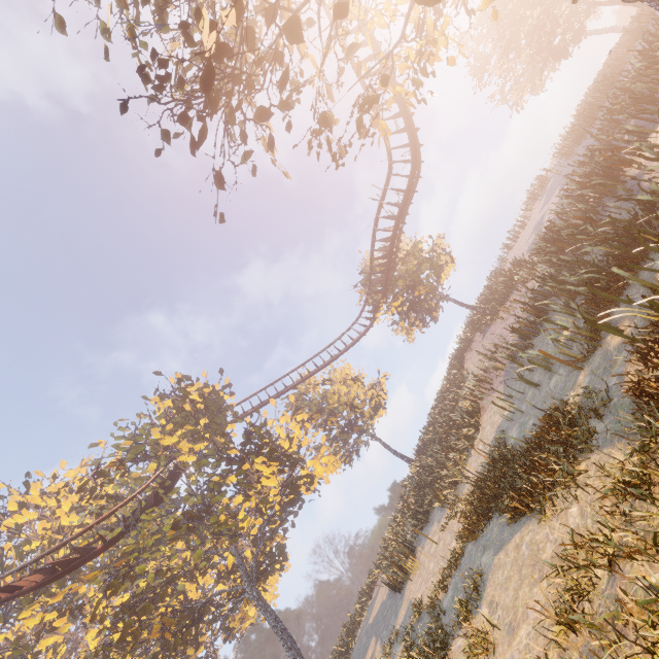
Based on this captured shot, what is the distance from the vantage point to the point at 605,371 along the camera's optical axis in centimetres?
660

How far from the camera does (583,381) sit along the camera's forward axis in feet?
24.3

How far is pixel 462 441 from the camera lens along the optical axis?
1595cm

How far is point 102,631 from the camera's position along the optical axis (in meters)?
17.1

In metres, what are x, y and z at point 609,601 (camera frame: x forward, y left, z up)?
(3.80, -3.23, -3.14)

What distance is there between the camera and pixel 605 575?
405 cm

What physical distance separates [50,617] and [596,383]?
32.3 metres

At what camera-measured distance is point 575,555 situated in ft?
14.5

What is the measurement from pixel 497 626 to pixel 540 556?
1.60 metres

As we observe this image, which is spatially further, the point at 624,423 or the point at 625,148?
the point at 625,148

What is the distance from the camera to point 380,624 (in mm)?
17578

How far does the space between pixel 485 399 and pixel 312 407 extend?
51.3ft

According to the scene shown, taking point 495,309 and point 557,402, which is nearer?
point 557,402

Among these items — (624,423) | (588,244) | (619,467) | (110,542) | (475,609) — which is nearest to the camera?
(619,467)

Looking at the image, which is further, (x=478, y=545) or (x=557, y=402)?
(x=478, y=545)

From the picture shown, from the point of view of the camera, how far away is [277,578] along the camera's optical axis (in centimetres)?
3152

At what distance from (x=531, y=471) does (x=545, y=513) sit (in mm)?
1164

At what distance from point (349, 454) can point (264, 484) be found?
50.7 ft

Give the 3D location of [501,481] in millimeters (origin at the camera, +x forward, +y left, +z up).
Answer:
(9281, -4858, -4278)

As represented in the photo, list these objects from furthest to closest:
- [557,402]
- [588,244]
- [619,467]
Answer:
[588,244], [557,402], [619,467]

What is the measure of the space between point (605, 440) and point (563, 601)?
2.57 meters

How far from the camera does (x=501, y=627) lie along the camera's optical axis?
19.3 feet

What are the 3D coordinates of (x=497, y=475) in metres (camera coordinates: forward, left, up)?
(9.80, -5.01, -4.34)
